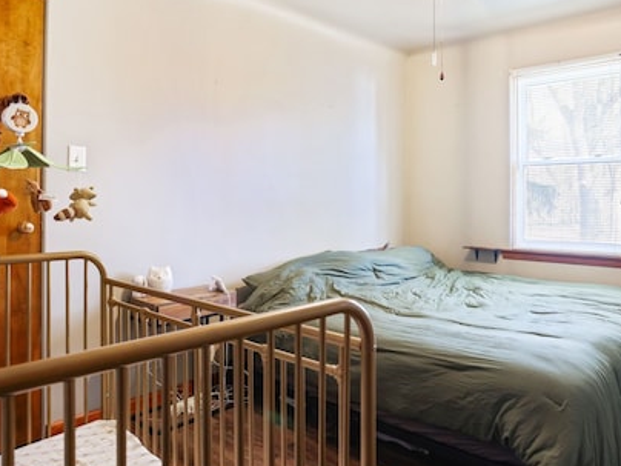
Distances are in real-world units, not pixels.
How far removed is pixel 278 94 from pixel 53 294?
184cm

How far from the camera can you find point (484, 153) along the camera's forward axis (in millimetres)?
3911

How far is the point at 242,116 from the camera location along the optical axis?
3198 mm

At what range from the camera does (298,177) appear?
11.7 ft

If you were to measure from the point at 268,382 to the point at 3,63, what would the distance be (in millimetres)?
2035

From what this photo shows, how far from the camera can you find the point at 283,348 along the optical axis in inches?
98.8

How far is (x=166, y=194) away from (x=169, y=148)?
0.26 m

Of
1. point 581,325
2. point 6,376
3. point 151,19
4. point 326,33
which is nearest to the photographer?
point 6,376

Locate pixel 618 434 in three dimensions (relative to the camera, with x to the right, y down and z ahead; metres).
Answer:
(1.14, 0.74, 1.76)

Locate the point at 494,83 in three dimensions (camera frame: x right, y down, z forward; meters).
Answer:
(1.50, -1.22, 3.82)

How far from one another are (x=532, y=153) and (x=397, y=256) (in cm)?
133

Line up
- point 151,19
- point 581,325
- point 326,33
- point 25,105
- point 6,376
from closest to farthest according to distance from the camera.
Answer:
1. point 6,376
2. point 25,105
3. point 581,325
4. point 151,19
5. point 326,33

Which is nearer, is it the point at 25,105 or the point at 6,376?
the point at 6,376

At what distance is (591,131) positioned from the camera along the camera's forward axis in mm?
3339

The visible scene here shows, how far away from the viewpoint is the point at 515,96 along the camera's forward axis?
12.1 ft

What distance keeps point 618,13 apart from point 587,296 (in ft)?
6.52

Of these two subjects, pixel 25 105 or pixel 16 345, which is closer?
pixel 25 105

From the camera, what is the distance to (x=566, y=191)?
3.49 m

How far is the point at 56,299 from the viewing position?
2487 mm

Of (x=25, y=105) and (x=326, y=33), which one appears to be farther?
(x=326, y=33)

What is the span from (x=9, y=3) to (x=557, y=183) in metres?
3.49

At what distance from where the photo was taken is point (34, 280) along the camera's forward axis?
2390 mm

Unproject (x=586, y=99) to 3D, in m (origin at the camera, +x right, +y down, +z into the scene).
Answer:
(2.01, -0.97, 3.35)
